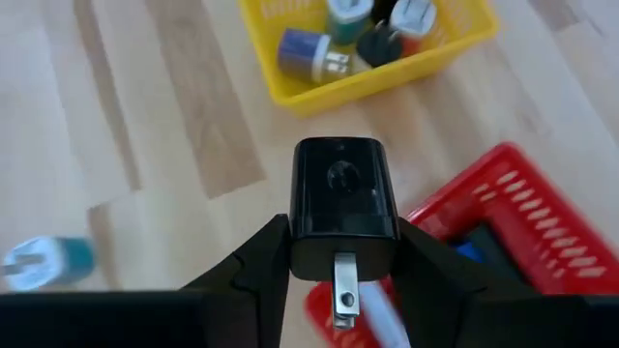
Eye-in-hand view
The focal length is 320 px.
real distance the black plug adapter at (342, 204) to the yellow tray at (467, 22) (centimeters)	20.1
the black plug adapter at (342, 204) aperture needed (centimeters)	2.9
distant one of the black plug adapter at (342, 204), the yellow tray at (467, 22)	yellow tray
